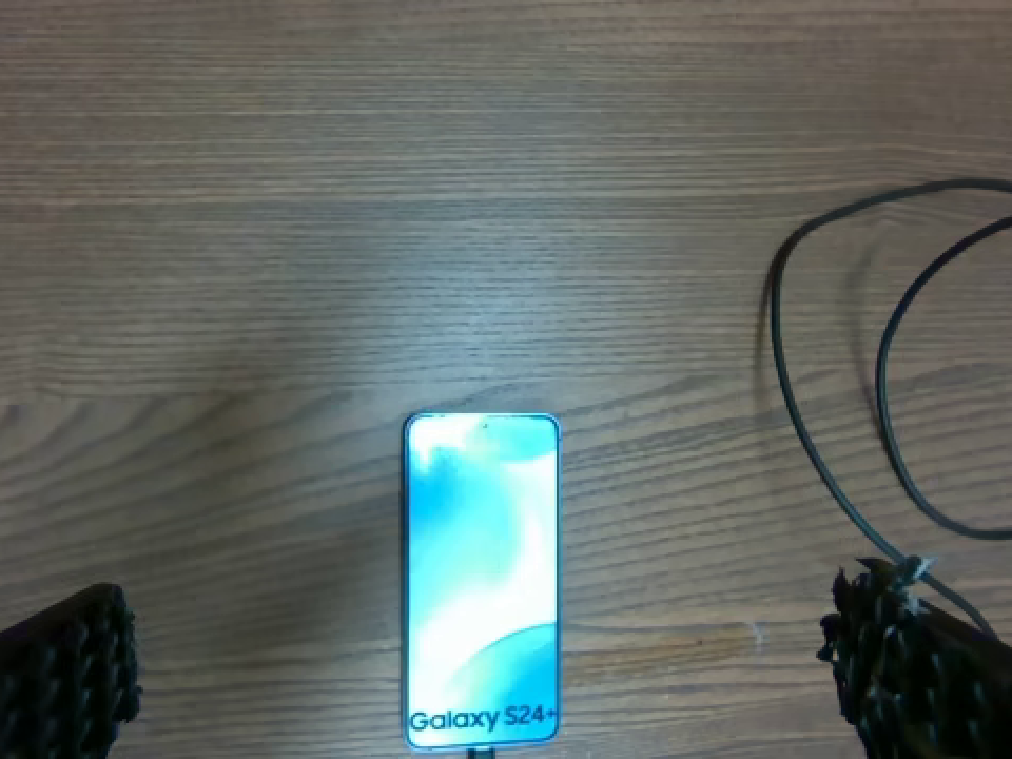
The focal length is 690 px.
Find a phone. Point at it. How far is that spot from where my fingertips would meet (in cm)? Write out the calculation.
Where the fingertips would meet: at (461, 624), depth ~ 9.5 cm
Phone: at (481, 456), depth ~ 32.9 cm
Ahead = object depth - fingertip depth = 32.9 - 9.5 = 23.4 cm
Right of the fingertips ~ 0.7 cm
Down from the fingertips ~ 0.2 cm
Straight-line distance = sqrt(ahead**2 + right**2 + down**2) = sqrt(23.4**2 + 0.7**2 + 0.2**2) = 23.4 cm
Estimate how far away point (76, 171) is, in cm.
31.4
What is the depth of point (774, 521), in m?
0.361
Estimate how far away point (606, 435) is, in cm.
34.8
